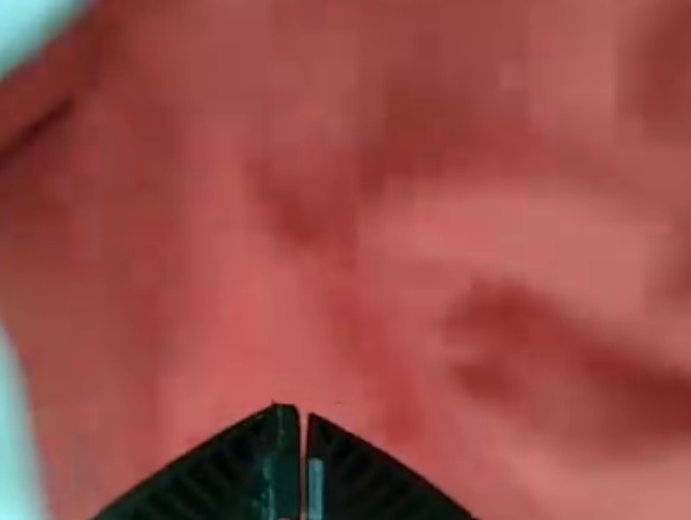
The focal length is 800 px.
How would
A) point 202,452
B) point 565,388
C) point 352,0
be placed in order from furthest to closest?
1. point 565,388
2. point 352,0
3. point 202,452

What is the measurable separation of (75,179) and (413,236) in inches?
2.48

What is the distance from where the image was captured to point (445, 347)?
16.1cm

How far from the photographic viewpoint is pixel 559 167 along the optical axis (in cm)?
15.0

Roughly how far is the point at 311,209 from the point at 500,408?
57 millimetres

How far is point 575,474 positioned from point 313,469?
0.245 feet

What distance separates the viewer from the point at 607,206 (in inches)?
6.01

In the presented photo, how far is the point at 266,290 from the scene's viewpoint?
0.156m

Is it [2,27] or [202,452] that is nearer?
[202,452]

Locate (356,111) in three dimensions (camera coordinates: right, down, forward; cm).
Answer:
(0.2, -2.6, 14.6)

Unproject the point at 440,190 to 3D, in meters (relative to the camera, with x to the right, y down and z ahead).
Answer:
(0.018, -0.013, 0.151)

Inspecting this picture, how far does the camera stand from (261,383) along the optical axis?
162 mm

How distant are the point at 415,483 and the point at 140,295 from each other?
0.071 m

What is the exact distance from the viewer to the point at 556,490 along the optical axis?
171mm

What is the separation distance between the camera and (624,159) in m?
0.150

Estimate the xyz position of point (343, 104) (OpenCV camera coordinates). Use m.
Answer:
(0.000, -0.028, 0.146)

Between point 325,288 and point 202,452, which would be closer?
point 202,452

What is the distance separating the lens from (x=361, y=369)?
162mm

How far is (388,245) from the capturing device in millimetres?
154

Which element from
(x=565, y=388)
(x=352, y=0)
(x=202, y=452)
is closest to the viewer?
(x=202, y=452)

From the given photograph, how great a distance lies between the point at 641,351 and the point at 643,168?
0.037m

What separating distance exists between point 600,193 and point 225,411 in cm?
8.6

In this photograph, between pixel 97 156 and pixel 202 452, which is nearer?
pixel 202 452
